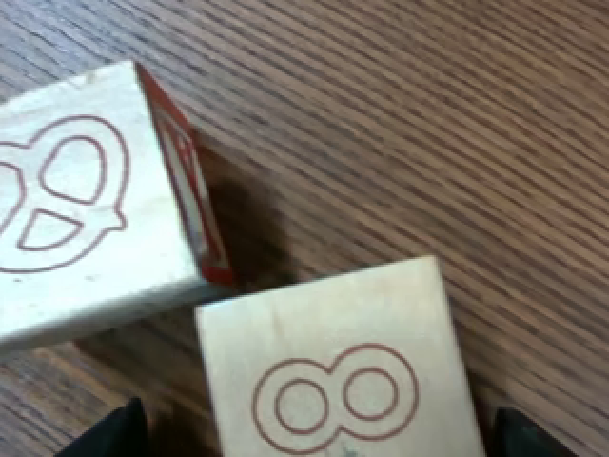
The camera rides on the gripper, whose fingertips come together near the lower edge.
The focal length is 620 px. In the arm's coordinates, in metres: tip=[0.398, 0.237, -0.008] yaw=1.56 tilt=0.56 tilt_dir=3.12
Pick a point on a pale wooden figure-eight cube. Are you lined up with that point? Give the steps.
Pale wooden figure-eight cube: at (341, 414)
Where the gripper would land: (316, 438)
Error right in the image: about 0.003 m
Error up in the image: about 0.008 m
Image right, in the arm's axes = (cos(yaw), sin(yaw)) = (cos(1.56), sin(1.56)) = (0.011, 1.000)
Image up, in the arm's axes = (-sin(yaw), cos(yaw)) = (-1.000, 0.011)
Move = error right * image right + error up * image up = 0.003 * (0.011, 1.000) + 0.008 * (-1.000, 0.011) = (-0.008, 0.003) m
Goal = tip + move = (0.398, 0.237) + (-0.008, 0.003) = (0.390, 0.240) m
Distance to move = sqrt((-0.008)^2 + 0.003^2) = 0.009 m
Lined up (within 0.02 m)? 0.009 < 0.02, so yes
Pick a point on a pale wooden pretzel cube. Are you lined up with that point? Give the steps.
Pale wooden pretzel cube: at (59, 233)
Where the gripper would land: (316, 438)
Error right in the image: about -0.031 m
Error up in the image: about 0.029 m
Image right, in the arm's axes = (cos(yaw), sin(yaw)) = (cos(1.56), sin(1.56)) = (0.011, 1.000)
Image up, in the arm's axes = (-sin(yaw), cos(yaw)) = (-1.000, 0.011)
Move = error right * image right + error up * image up = -0.031 * (0.011, 1.000) + 0.029 * (-1.000, 0.011) = (-0.029, -0.031) m
Goal = tip + move = (0.398, 0.237) + (-0.029, -0.031) = (0.369, 0.206) m
Distance to move = sqrt((-0.029)^2 + (-0.031)^2) = 0.042 m
Lined up (within 0.02 m)? 0.042 >= 0.02, so no
